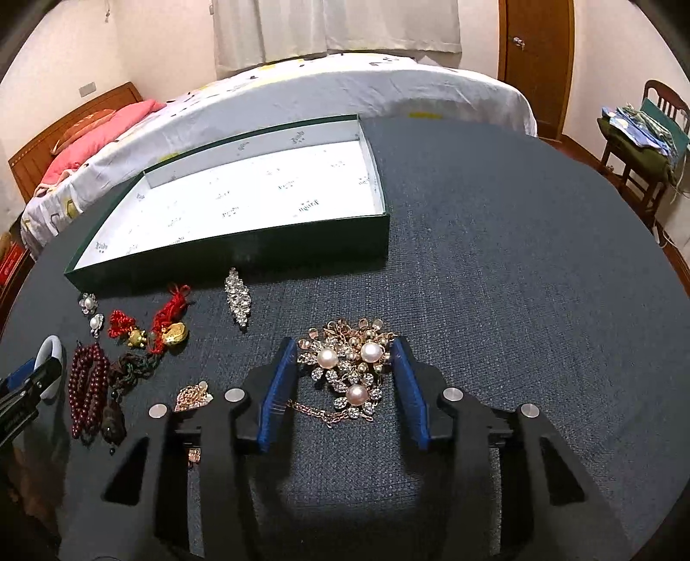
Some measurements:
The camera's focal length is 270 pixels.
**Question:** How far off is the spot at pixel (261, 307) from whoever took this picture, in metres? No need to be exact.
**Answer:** Approximately 0.16m

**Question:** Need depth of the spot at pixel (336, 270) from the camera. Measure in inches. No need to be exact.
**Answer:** Approximately 7in

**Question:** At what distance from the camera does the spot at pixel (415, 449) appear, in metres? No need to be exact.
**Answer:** Approximately 0.10m

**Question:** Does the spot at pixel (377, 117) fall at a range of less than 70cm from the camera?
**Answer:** Yes

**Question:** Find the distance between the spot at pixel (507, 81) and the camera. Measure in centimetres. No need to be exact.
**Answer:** Approximately 133cm

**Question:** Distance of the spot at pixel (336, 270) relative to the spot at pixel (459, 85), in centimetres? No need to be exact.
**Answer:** Approximately 50cm

